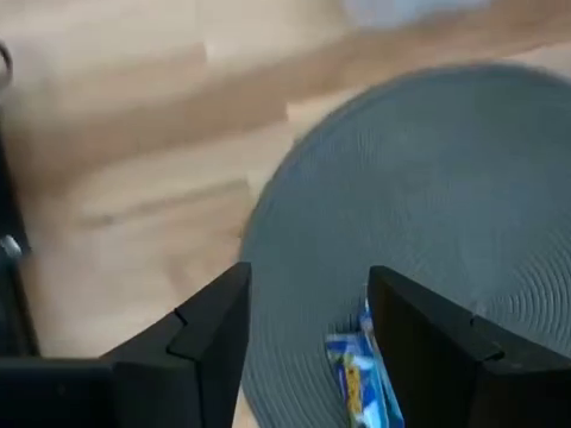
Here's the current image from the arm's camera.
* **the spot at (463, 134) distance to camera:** 300mm
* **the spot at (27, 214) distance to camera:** 280mm
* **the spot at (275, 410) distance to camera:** 299mm
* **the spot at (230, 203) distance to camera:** 291mm
